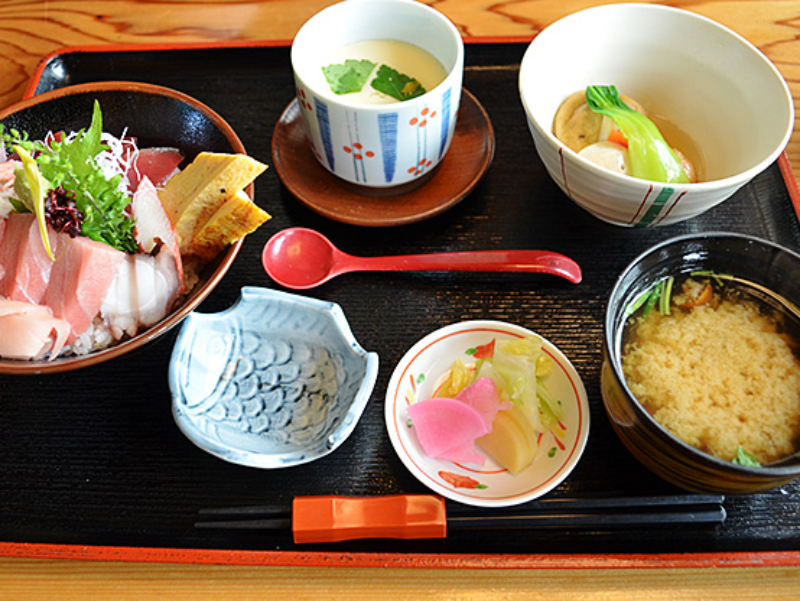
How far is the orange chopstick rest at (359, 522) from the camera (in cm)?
35.7
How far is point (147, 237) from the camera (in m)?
0.408
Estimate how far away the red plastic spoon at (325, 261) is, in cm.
44.6
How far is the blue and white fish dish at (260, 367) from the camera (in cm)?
40.0
